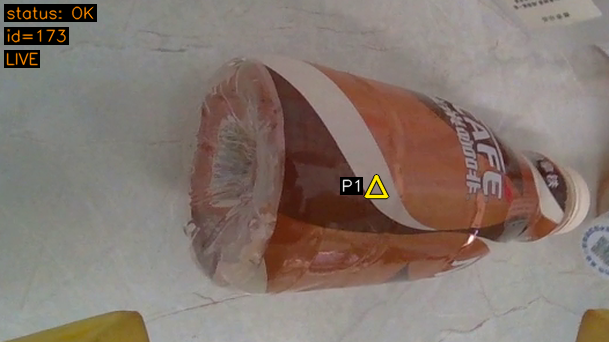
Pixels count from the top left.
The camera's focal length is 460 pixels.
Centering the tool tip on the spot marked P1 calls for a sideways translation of 3 mm right.
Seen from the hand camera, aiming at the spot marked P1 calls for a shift up.
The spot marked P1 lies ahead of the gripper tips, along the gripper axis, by 18 mm.
